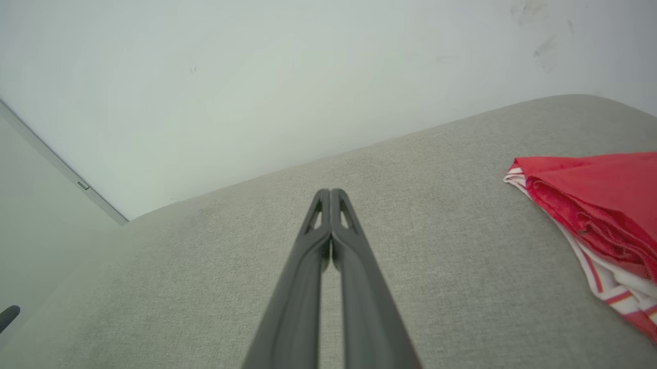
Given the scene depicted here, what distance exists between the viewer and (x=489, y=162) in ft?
1.011

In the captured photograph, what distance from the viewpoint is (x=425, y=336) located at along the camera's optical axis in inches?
7.40

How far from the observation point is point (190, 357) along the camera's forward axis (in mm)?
248

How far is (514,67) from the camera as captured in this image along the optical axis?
1.736ft

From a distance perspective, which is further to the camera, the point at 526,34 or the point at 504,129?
the point at 526,34

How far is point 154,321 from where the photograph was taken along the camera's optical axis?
0.991 ft

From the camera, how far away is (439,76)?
0.557 metres

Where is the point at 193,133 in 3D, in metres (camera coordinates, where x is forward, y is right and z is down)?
(0.715, -0.382, -0.140)

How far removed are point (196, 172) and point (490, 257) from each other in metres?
0.814

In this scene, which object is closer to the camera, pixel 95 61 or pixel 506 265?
pixel 506 265

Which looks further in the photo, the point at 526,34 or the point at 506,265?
the point at 526,34

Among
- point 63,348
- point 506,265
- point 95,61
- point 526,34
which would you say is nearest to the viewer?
point 506,265

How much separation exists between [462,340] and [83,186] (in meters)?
1.219

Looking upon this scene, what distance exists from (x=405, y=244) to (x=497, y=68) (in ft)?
1.673

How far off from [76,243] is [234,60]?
858 mm

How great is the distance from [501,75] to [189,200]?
786 mm

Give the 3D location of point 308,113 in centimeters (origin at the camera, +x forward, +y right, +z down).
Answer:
(64.0, -4.7, -17.7)

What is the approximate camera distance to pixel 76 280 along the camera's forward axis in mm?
484

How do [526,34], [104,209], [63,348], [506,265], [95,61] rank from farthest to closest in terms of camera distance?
[104,209]
[95,61]
[526,34]
[63,348]
[506,265]

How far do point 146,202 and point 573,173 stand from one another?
3.728 ft

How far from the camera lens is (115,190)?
90.2cm

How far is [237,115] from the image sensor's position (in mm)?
665

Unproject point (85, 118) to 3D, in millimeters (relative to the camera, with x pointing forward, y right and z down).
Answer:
(731, -733, -192)
